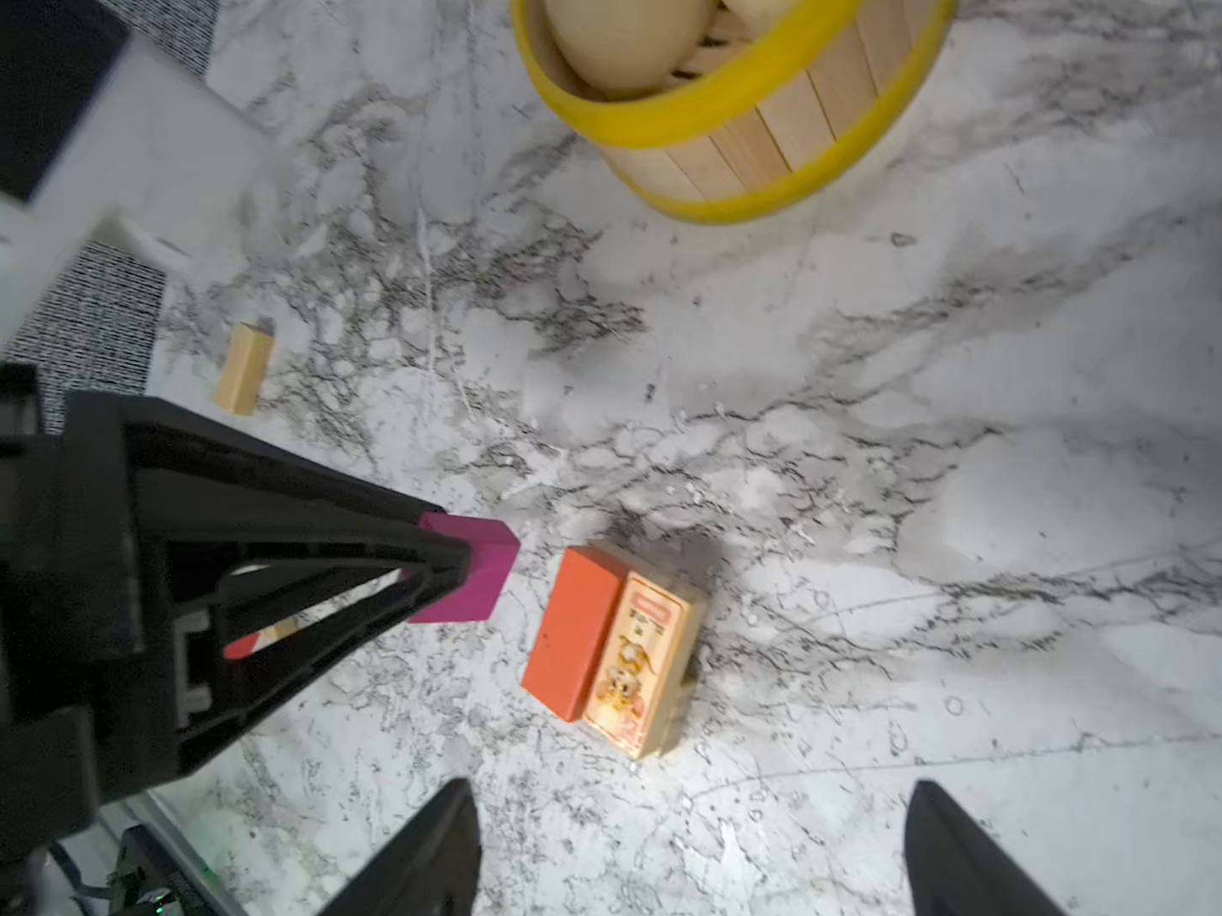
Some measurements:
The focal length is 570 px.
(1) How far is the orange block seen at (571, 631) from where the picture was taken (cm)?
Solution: 23.0 centimeters.
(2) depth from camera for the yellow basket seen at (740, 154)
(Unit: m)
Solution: About 0.203 meters from the camera.
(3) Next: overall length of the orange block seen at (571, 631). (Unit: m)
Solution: About 0.064 meters.
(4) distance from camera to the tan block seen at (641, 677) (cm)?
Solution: 21.2 centimeters, roughly.
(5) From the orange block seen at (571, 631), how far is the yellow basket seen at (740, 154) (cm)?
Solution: roughly 18.0 centimeters
